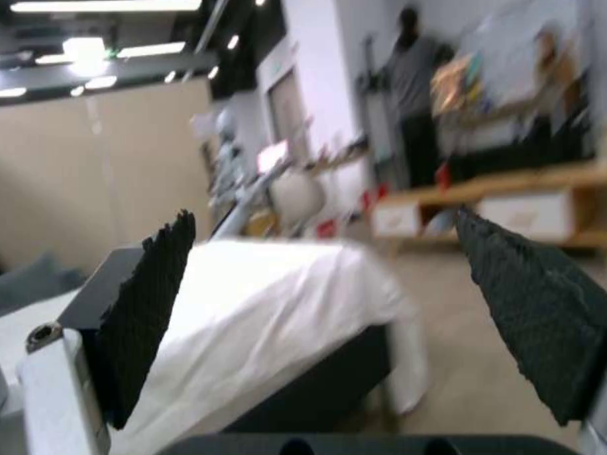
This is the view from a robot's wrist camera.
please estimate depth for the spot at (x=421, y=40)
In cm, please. 279 cm
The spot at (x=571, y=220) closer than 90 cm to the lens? no
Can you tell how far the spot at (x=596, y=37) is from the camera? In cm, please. 353 cm
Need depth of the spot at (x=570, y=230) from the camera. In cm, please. 159 cm
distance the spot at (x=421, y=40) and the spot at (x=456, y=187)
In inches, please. 46 in
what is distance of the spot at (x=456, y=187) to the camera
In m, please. 2.22 m
